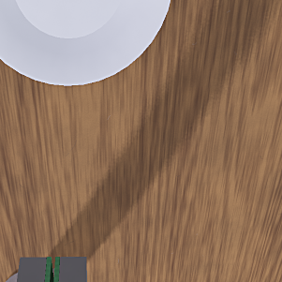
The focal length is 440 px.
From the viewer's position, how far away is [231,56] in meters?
0.418

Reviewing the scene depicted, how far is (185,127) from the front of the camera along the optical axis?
44.4 centimetres

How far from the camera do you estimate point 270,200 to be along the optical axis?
52.5cm

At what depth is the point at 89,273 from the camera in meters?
0.513

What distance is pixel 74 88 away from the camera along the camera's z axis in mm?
392

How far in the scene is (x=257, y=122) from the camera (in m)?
0.464

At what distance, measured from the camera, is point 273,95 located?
453mm

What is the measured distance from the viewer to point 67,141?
16.43 inches

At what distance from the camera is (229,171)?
1.599 ft
